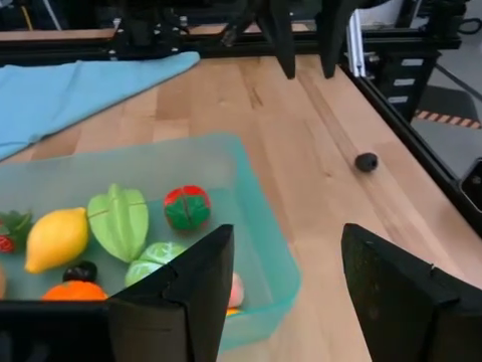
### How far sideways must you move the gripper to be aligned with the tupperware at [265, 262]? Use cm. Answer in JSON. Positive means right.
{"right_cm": -0.4}

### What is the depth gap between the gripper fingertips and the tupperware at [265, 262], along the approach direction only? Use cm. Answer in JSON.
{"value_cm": 15.2}

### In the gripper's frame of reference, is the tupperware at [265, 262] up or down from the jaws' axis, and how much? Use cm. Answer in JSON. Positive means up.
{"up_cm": -10.9}

